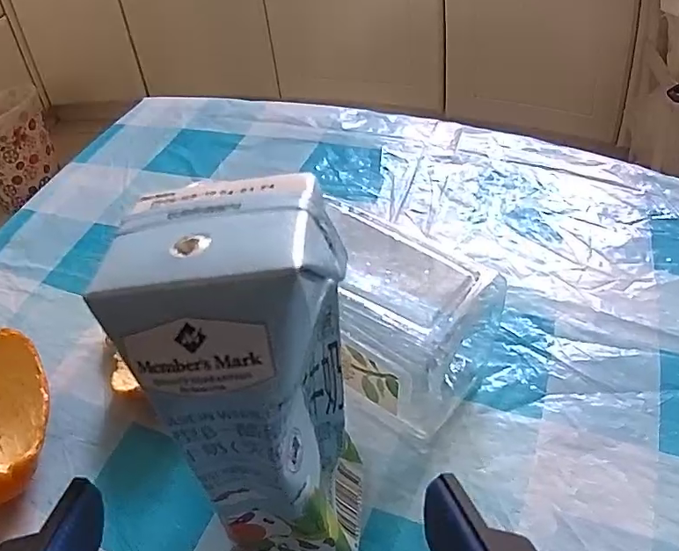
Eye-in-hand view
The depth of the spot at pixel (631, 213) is 29.6 centimetres.
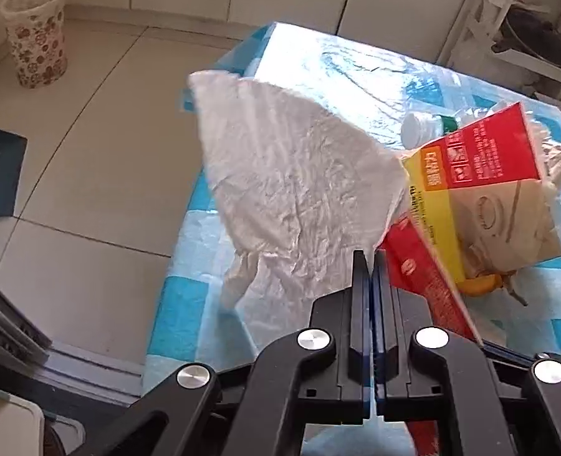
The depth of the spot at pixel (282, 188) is 15.9 centimetres.
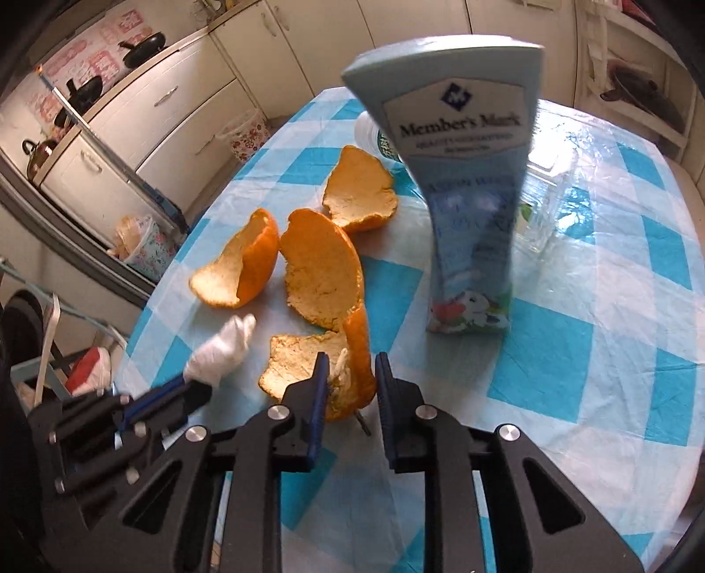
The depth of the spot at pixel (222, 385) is 15.8 centimetres.
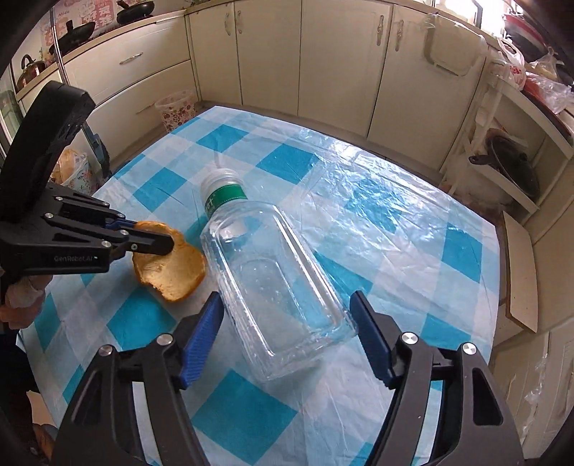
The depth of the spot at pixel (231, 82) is 98.5 centimetres.
